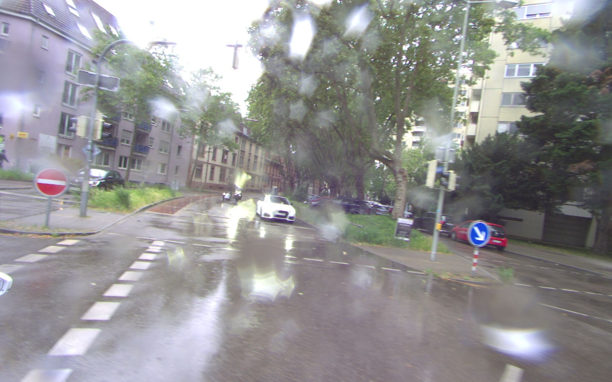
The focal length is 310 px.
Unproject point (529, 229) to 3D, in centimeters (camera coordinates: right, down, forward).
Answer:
(2102, 269, 2977)

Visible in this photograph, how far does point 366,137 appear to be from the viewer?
682 inches

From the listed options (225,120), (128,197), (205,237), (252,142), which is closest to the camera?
(205,237)

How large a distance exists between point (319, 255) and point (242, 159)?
59.9 meters

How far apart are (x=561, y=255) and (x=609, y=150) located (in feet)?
20.0

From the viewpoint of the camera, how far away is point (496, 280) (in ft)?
26.2

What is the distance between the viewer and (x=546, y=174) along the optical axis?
2036cm

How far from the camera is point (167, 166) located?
142 ft

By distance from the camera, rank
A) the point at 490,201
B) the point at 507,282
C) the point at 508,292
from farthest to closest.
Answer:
the point at 490,201, the point at 507,282, the point at 508,292

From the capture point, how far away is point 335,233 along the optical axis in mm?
14074

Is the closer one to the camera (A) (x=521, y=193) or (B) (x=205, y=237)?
(B) (x=205, y=237)

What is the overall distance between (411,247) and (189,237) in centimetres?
848

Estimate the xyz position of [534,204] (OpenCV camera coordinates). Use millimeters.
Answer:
(17526, 346, 24235)

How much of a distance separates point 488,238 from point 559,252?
55.1ft

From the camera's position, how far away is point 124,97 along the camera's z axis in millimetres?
25435

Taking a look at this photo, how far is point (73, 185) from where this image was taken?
7.14 metres

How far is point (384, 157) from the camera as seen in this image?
60.4 ft

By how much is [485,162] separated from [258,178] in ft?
188

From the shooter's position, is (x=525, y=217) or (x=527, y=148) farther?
(x=525, y=217)

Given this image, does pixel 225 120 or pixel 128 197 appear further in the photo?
pixel 225 120

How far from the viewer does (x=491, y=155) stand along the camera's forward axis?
26967 mm

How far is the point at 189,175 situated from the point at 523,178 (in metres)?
42.4

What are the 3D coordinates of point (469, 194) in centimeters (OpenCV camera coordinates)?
(1327, -43, 2583)
